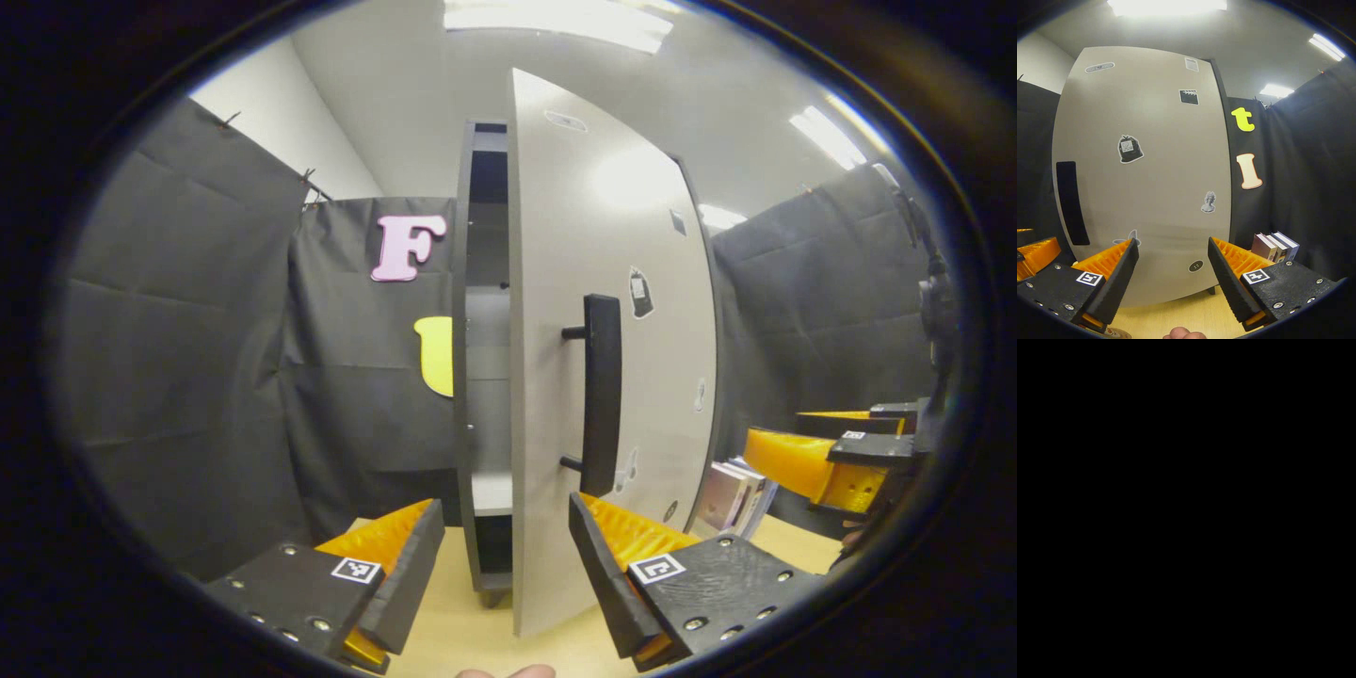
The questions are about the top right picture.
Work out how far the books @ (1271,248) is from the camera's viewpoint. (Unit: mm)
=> 376 mm
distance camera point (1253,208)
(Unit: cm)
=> 89.6 cm
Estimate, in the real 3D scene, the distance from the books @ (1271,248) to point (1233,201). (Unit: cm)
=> 27.5 cm
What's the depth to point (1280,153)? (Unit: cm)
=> 93.5 cm
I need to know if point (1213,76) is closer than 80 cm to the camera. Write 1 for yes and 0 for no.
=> 1
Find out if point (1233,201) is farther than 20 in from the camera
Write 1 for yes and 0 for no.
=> 0
